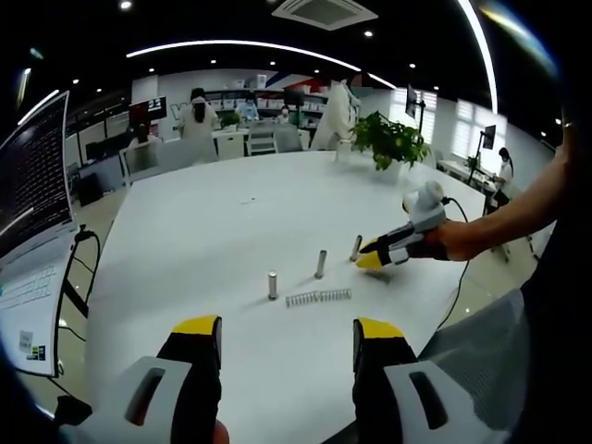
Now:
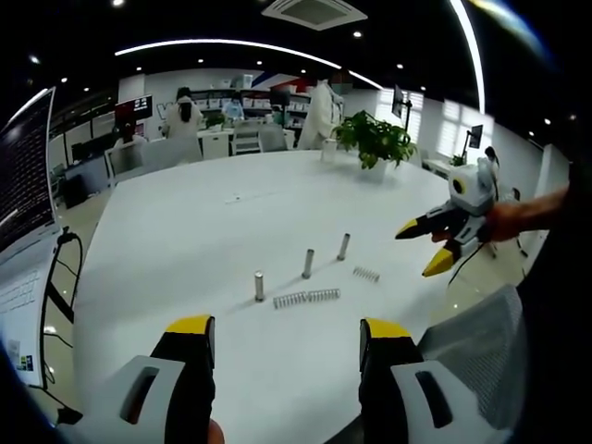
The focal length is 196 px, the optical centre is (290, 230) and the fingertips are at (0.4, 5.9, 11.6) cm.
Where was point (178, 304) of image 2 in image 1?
[191, 302]
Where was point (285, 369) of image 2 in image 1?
[294, 366]
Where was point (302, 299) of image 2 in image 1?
[313, 298]
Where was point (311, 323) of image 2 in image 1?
[321, 322]
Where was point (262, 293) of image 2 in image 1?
[275, 292]
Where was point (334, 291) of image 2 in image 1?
[345, 292]
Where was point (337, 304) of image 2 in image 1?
[348, 305]
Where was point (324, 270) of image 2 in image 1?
[336, 271]
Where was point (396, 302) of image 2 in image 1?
[405, 305]
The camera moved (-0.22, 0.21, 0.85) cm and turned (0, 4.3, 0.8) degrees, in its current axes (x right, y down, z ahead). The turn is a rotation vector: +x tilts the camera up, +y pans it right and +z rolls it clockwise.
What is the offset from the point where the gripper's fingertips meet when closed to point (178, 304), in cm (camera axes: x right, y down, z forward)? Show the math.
In image 1: (191, 302)
Lens distortion: too large to triangulate
Depth ≈ 25.8 cm
Right of the camera ≈ -17.9 cm
Down from the camera ≈ 11.8 cm
From the fingertips = (right, down, depth) − fingertips = (-17.9, 11.8, 25.8) − (0.4, 5.9, 11.6) = (-18.3, 5.9, 14.2) cm
Between the fingers? no
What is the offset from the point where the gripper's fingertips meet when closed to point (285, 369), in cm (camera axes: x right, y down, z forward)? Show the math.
In image 1: (294, 366)
Lens distortion: too large to triangulate
Depth ≈ 19.9 cm
Right of the camera ≈ -0.7 cm
Down from the camera ≈ 17.2 cm
From the fingertips = (right, down, depth) − fingertips = (-0.7, 17.2, 19.9) − (0.4, 5.9, 11.6) = (-1.1, 11.3, 8.3) cm
Between the fingers? no
